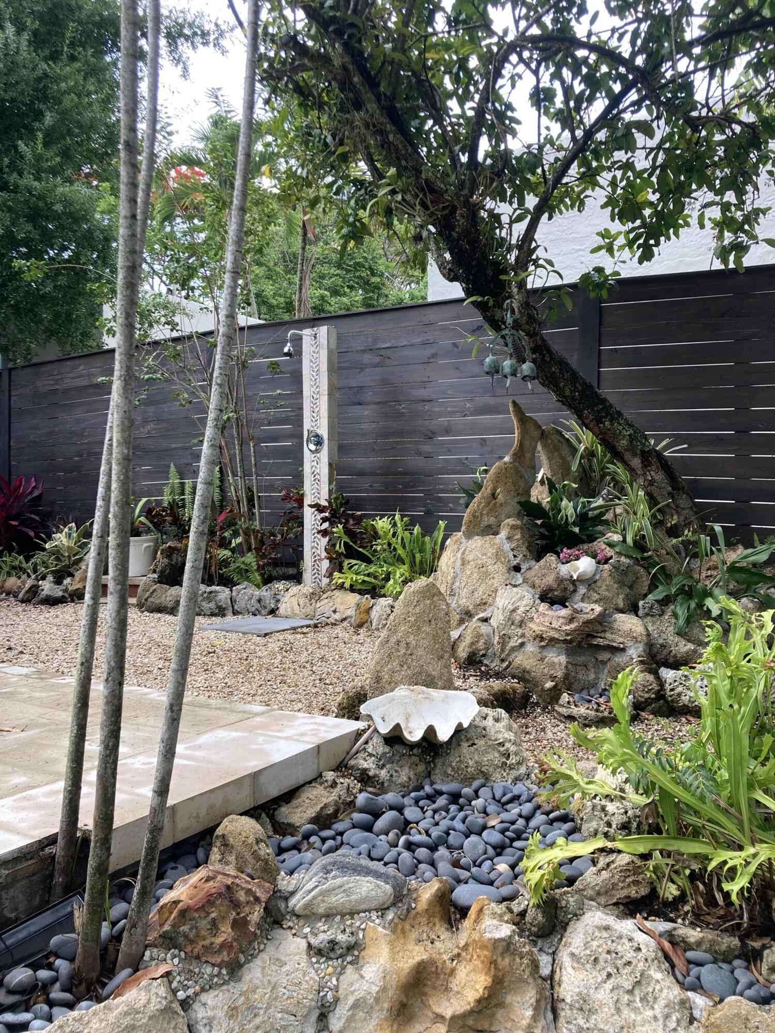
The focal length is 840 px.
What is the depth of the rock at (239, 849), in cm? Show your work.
Endpoints: (211, 850), (278, 869)
Real span ≈ 16.9 cm
Apparent span = √((278 - 211)² + (869 - 850)²) = 70 px
Depth = focal length × real span / apparent span = 840 × 16.9 / 70 = 202.8 cm
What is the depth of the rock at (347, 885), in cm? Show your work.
Endpoints: (289, 897), (403, 894)
Real span ≈ 26.1 cm
Apparent span = √((403 - 289)² + (897 - 894)²) = 114 px
Depth = focal length × real span / apparent span = 840 × 26.1 / 114 = 192.3 cm
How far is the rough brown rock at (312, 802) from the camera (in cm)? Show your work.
Endpoints: (279, 832), (354, 779)
Real span ≈ 26.3 cm
Apparent span = √((354 - 279)² + (832 - 779)²) = 92 px
Depth = focal length × real span / apparent span = 840 × 26.3 / 92 = 240.1 cm
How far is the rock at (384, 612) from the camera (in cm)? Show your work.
Endpoints: (385, 597), (374, 631)
Real span ≈ 20.9 cm
Apparent span = √((385 - 374)² + (631 - 597)²) = 36 px
Depth = focal length × real span / apparent span = 840 × 20.9 / 36 = 487.7 cm
